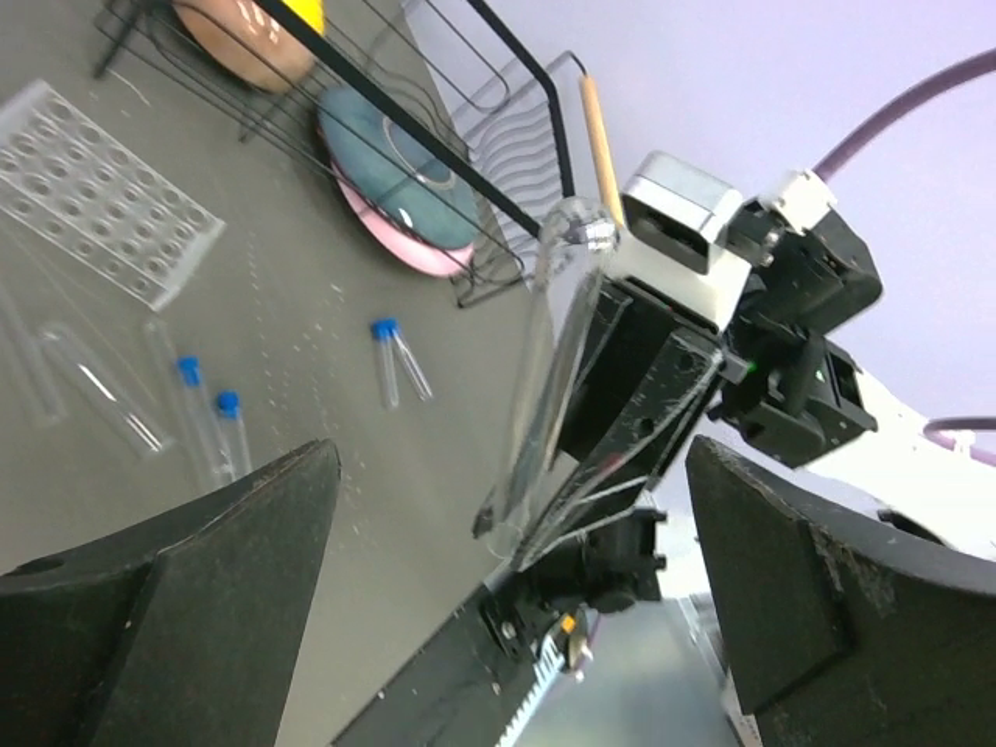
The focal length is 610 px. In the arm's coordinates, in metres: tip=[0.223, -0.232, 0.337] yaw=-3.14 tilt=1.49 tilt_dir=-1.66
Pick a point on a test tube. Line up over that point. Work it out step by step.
Test tube: pixel (70, 357)
Going straight down, the gripper lands at: (67, 618)
Error right in the image ≈ -0.053 m
Error up in the image ≈ 0.143 m
Image right, in the arm's axes = (cos(yaw), sin(yaw)) = (cos(-3.14), sin(-3.14)) = (-1.000, -0.002)
Image up, in the arm's axes = (-sin(yaw), cos(yaw)) = (0.002, -1.000)
Move = error right × image right + error up × image up = -0.053 × (-1.000, -0.002) + 0.143 × (0.002, -1.000) = (0.053, -0.143) m
New position = tip + move = (0.223, -0.232) + (0.053, -0.143) = (0.276, -0.375) m
Length of the move = √(0.053² + (-0.143)²) = 0.153 m
Lined up before the move (within 0.02 m)? 0.153 ≥ 0.02, so no
